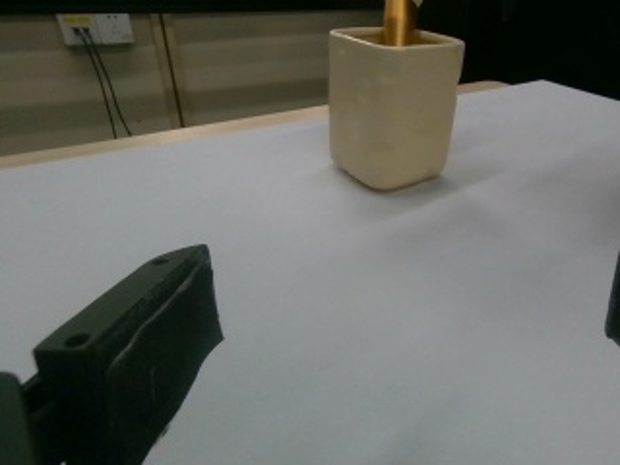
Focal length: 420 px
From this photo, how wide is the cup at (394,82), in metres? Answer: Around 0.096 metres across.
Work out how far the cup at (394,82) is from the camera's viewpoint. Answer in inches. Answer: Roughly 10.9 inches from the viewpoint.
